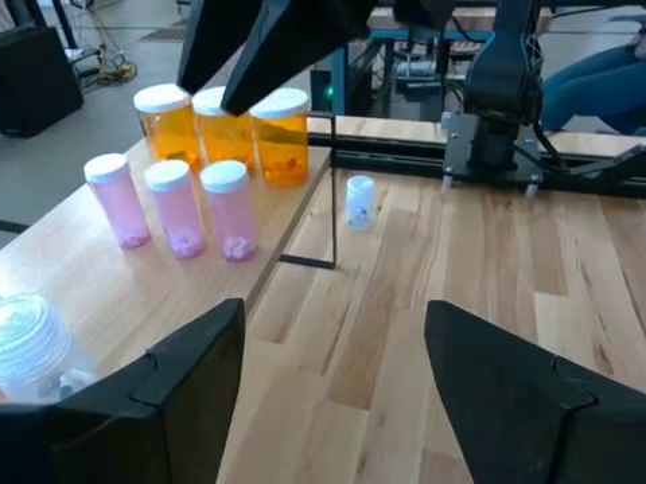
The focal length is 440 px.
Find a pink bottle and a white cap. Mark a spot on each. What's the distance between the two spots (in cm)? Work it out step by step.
Pink bottle: at (105, 170), depth: about 27.0 cm
White cap: at (222, 175), depth: about 25.3 cm
Offset in the image plane: about 7.7 cm
Depth offset = 27.0 - 25.3 = 1.7 cm
Total distance = sqrt(offset in the image plane^2 + depth offset^2) = sqrt(7.7^2 + 1.7^2) = 7.9 cm
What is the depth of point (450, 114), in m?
0.733
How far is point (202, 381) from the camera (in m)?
0.070
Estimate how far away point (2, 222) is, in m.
2.185
